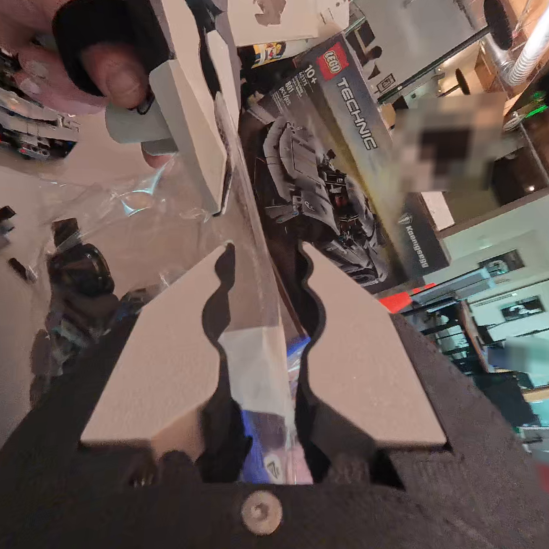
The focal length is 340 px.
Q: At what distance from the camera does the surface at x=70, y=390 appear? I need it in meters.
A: 0.070
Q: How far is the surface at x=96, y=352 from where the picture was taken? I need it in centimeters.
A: 7.9
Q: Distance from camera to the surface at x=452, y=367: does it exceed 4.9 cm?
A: yep
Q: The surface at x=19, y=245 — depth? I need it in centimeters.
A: 27.2
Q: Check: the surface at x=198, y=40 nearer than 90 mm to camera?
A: nope
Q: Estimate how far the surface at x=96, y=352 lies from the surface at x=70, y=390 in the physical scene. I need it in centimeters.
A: 1.1
